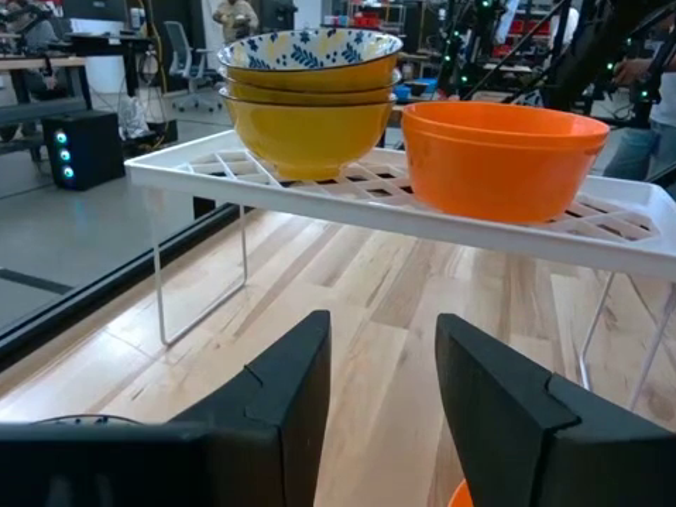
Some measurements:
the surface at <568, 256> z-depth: 23cm
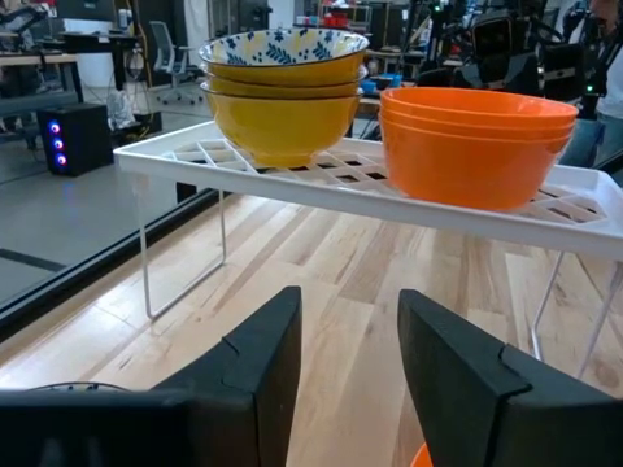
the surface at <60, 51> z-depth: 327cm
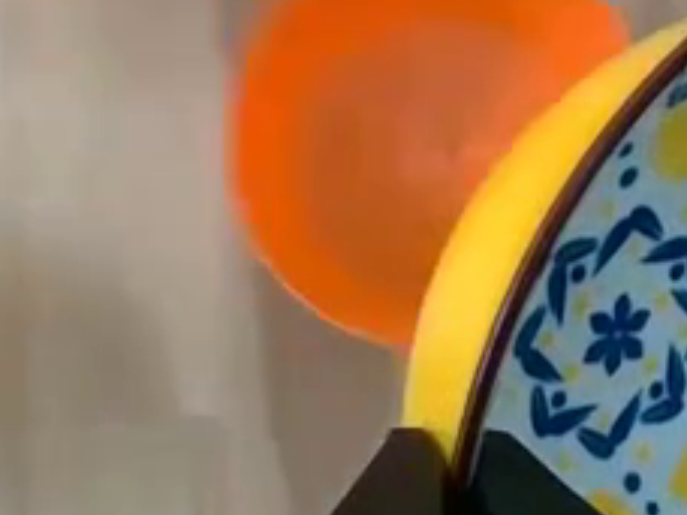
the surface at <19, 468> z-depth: 32cm
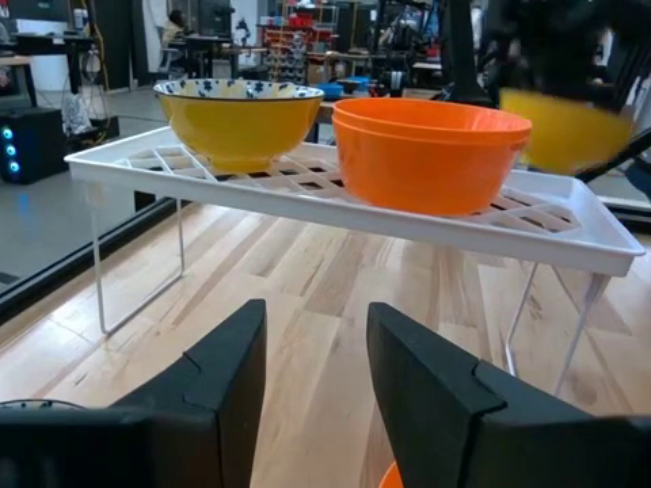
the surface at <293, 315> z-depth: 42cm
